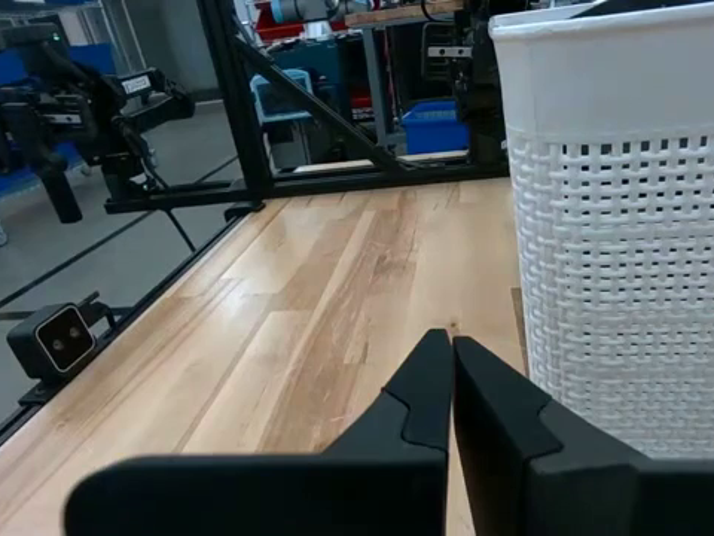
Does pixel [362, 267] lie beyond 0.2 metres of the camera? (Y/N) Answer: Y
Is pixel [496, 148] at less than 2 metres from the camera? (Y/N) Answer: Y
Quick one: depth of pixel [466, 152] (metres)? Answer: Maybe 0.799 metres.
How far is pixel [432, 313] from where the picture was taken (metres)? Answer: Around 0.413 metres.
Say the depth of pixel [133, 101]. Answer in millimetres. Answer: I'd estimate 796 millimetres.
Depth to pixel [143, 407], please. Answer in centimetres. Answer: Looks like 36.9 centimetres.
